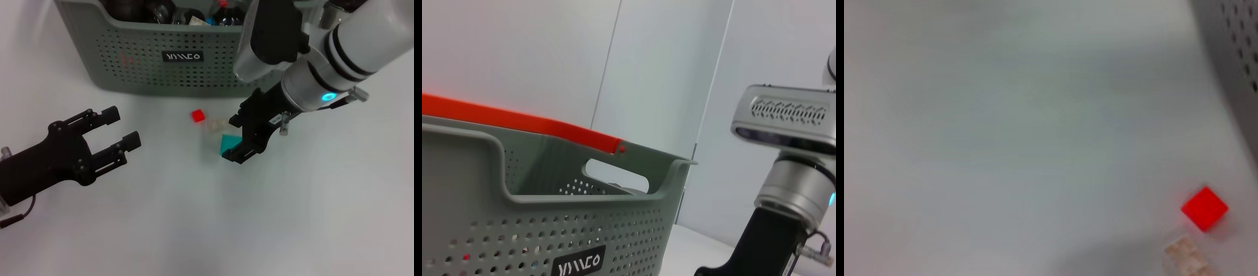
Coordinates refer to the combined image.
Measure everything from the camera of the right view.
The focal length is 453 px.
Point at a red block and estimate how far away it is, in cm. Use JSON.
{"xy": [1204, 206], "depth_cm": 23.2}
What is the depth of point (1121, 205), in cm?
24.0
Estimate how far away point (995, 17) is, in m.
0.30
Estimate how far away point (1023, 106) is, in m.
0.27
